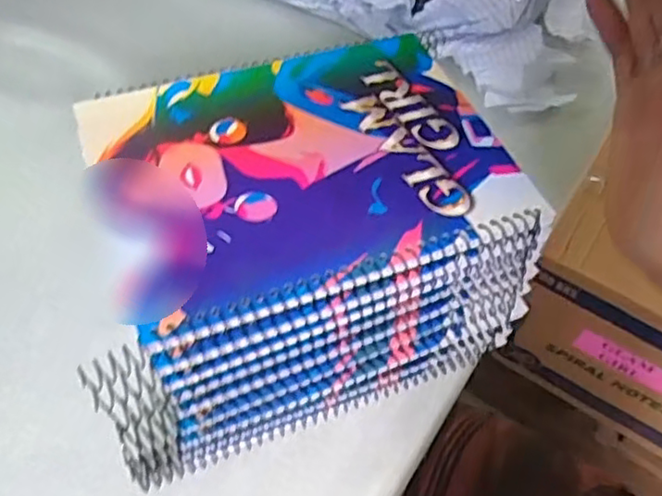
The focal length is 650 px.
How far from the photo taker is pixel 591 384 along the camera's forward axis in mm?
1005

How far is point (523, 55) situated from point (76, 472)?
0.440 meters

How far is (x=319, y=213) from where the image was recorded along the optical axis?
0.301m

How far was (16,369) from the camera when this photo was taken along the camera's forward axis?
364 mm

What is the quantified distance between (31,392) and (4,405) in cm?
1.5

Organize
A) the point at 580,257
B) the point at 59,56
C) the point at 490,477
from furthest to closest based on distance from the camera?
the point at 580,257 → the point at 59,56 → the point at 490,477

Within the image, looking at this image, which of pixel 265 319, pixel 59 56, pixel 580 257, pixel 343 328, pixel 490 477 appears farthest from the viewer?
pixel 580 257

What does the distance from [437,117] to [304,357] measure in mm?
143

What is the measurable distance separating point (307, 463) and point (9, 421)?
162 millimetres

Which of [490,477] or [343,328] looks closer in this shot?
[343,328]

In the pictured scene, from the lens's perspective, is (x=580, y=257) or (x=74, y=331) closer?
(x=74, y=331)

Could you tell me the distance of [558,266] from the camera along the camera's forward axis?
0.881m

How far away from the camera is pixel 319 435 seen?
35.3cm

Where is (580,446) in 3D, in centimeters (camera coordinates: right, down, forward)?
(42.0, 33.5, 111.2)

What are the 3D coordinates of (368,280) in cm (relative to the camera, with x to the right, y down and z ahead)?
(1.6, 1.4, 28.4)

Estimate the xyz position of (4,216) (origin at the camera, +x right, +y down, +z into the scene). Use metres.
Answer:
(-0.216, -0.021, 0.427)

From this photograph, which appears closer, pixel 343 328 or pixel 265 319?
pixel 265 319

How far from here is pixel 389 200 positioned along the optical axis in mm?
308

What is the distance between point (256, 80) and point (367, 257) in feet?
0.408

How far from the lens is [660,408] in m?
0.957

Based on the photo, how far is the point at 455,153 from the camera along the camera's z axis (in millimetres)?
330

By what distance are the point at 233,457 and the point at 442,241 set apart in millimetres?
157

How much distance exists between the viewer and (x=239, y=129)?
1.074 feet
